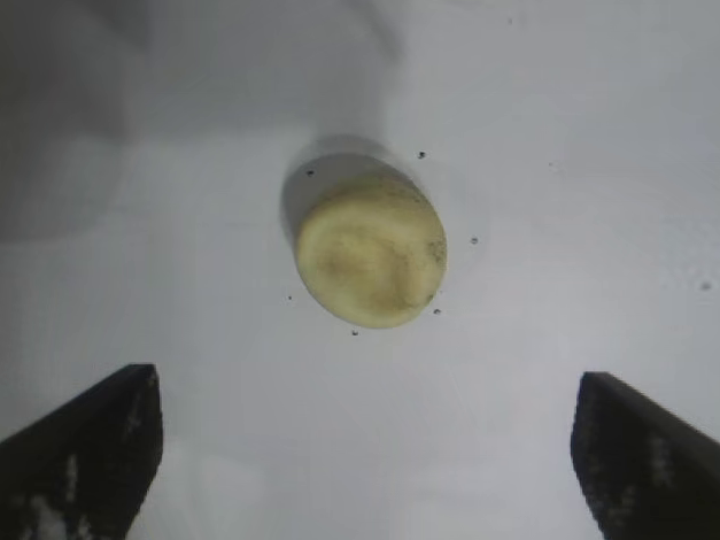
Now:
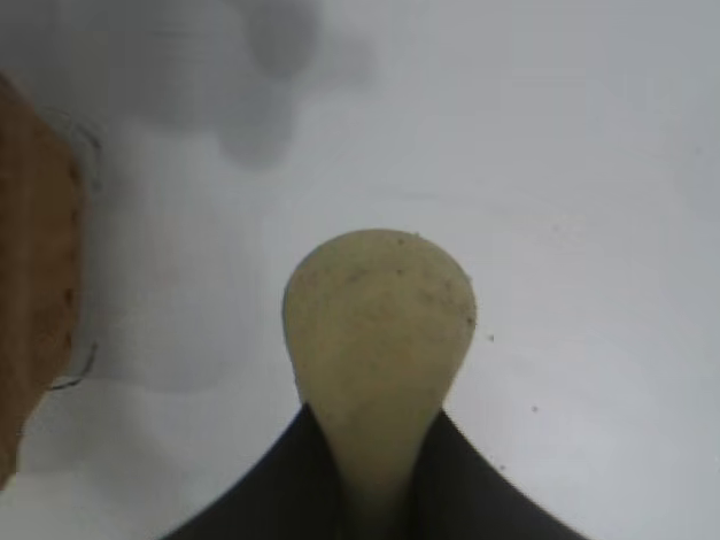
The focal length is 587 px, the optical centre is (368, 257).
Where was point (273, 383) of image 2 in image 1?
[123, 213]
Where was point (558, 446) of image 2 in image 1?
[480, 265]
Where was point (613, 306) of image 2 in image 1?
[544, 82]
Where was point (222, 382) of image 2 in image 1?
[57, 216]
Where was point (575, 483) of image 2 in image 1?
[502, 307]
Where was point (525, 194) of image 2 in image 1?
out of view
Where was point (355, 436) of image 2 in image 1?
moved
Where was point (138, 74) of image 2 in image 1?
out of view
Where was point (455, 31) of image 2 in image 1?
out of view
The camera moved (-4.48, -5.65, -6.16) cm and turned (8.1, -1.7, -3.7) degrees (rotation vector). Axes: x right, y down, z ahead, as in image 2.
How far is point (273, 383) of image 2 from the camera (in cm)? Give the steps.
In image 1: (123, 213)
Lens distortion: small
Corrected for the turn = (123, 213) rotated by (-8.1, 1.7, 3.7) degrees = (144, 281)
Shift in x = 144 - 273 = -129 px
Pixels from centre = 144 - 368 = -224 px
Depth = (focal length * move right - pixels from centre * move ahead) / shift = (587 * (-4.48) - (-224) * (-6.16)) / (-129) = (-2629.76 - 1379.84) / (-129) = -4009.6 / (-129) = 31.1 cm
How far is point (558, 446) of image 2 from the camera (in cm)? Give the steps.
In image 1: (480, 265)
Lens distortion: small
Corrected for the turn = (480, 265) rotated by (-8.1, 1.7, 3.7) degrees = (496, 357)
Shift in y = 357 - 446 = -89 px
Pixels from centre = 357 - 257 = 100 px
Depth = (focal length * move down - pixels from centre * move ahead) / shift = (587 * (-5.65) - 100 * (-6.16)) / (-89) = (-3316.55 - (-616)) / (-89) = -2700.55 / (-89) = 30.3 cm
